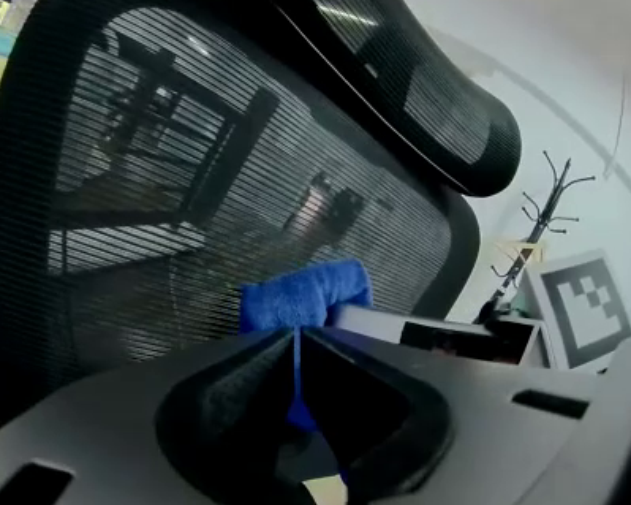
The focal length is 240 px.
### I'd like to know which is nearer the camera: the spot at (147, 174) or the spot at (408, 103).
the spot at (147, 174)

### Is the distance from the camera to the spot at (181, 325) greater than the distance to the spot at (124, 73)?
yes

### Depth to the spot at (136, 24), please. Answer in inches.
about 3.1 inches

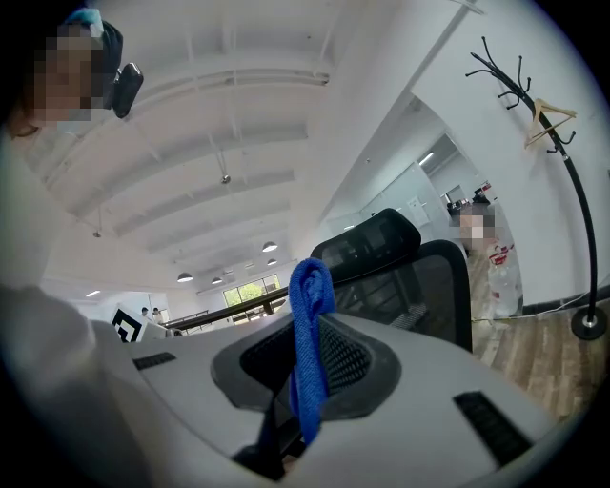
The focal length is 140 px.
### I'd like to know which is nearer the camera: the spot at (437, 194) or the spot at (237, 181).
the spot at (437, 194)

### Is the distance from the camera to the spot at (405, 271) greater than the distance to the spot at (407, 170)?
no

### Depth to the spot at (345, 222), please. Answer in inches.
about 179.4 inches

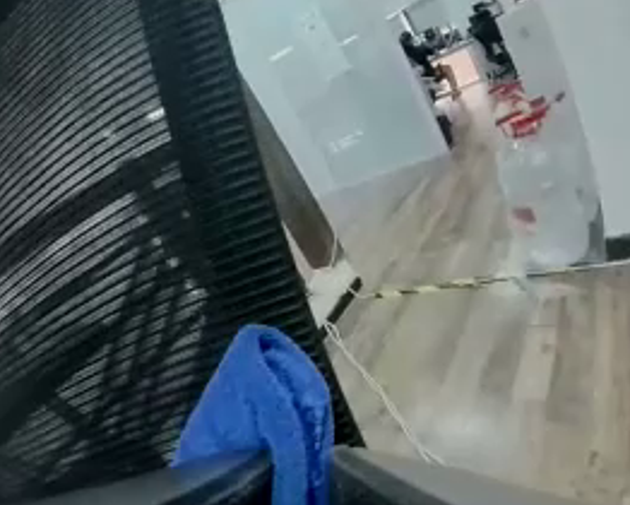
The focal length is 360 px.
### I'd like to know which is nearer the camera: the spot at (244, 441) or the spot at (359, 224).
the spot at (244, 441)

### Is the distance from the camera to the spot at (599, 446) greater than the distance to the spot at (383, 164)?
no

### Depth to the spot at (419, 453), please. Answer in inches.
about 34.2 inches

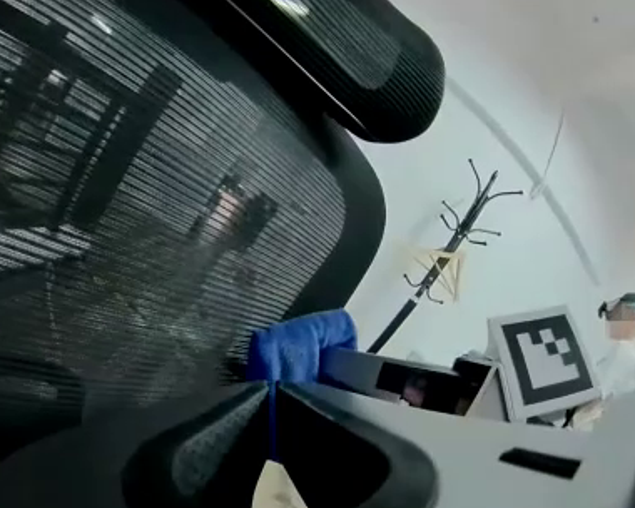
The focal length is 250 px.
### I'd like to know which is nearer the camera: the spot at (136, 386) or the spot at (467, 142).
the spot at (136, 386)

### Is the distance from the camera to the spot at (211, 284) greater than the distance to the spot at (497, 271)?
no

### Depth to the spot at (149, 177), please. Answer in inches.
about 4.6 inches

